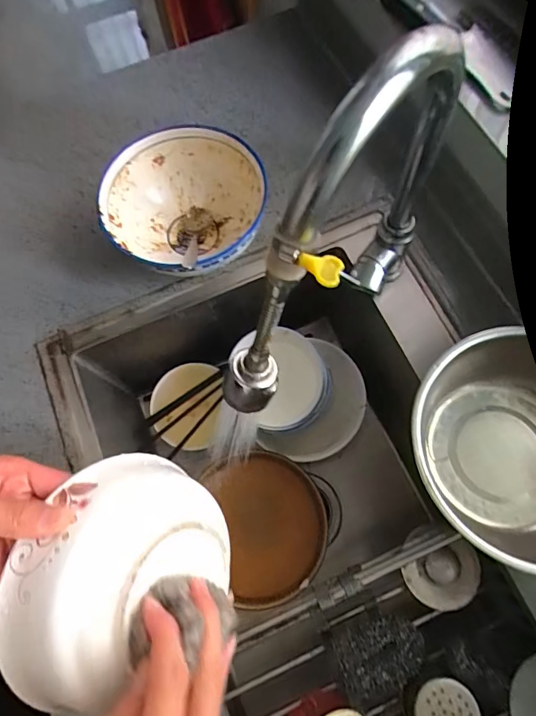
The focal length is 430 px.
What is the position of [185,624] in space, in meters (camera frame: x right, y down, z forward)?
(-0.047, 0.150, 0.241)

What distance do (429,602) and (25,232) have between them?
26.31 inches

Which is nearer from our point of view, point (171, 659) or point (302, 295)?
point (171, 659)

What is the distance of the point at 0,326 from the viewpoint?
526mm

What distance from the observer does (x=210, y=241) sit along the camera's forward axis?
1.770ft

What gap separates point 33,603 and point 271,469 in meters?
0.335

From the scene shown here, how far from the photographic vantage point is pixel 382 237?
45.9 cm

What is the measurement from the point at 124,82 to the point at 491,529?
30.06 inches

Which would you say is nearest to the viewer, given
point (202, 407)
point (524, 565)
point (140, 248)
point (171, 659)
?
point (171, 659)

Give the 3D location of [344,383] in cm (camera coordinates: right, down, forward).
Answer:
(10.2, 3.4, 57.5)

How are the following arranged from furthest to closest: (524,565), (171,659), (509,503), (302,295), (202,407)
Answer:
(302,295) > (202,407) > (509,503) > (524,565) > (171,659)

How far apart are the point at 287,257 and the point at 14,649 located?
274 mm

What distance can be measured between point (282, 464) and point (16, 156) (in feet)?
1.924

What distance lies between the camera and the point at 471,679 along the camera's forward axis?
0.415m

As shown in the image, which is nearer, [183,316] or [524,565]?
[524,565]

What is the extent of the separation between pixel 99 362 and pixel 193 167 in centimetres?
27.4

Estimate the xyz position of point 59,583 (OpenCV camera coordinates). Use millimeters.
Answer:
(-120, 130, 246)

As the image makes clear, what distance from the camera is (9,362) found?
50.7 centimetres

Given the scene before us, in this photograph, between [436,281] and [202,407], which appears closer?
[436,281]

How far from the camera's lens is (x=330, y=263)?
0.832 feet

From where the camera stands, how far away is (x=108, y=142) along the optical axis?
24.41 inches

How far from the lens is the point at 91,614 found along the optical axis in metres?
0.243

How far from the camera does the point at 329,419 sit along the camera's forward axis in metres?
0.580
